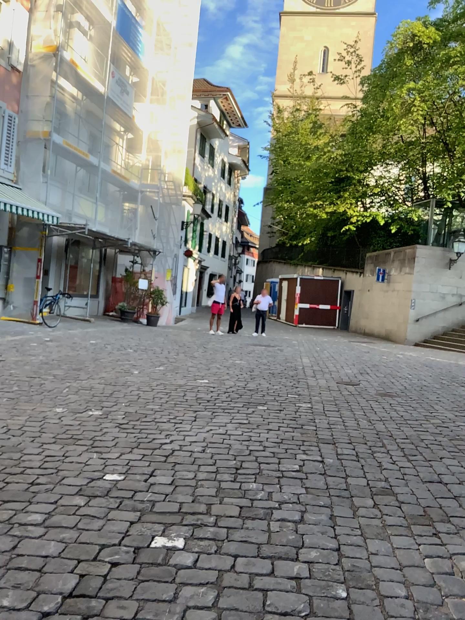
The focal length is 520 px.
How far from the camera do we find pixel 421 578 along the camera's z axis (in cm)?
227

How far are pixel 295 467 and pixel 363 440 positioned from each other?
3.29 feet

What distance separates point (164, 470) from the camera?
3.36 metres

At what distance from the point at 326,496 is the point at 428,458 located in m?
1.31

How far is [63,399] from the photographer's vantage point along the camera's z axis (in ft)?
16.1

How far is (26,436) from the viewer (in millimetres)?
3854

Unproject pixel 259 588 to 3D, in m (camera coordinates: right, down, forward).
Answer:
(0.11, 1.15, 2.10)

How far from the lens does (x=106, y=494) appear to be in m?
2.92

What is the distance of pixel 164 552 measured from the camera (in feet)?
7.64

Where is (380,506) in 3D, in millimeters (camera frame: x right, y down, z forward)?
(866, 1183, 3025)

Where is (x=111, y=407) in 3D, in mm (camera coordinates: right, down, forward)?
(-1108, 956, 4789)

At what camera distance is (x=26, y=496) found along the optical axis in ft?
9.27

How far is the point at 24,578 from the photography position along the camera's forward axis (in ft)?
6.75

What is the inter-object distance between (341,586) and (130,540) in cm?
96

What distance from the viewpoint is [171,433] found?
13.7 feet
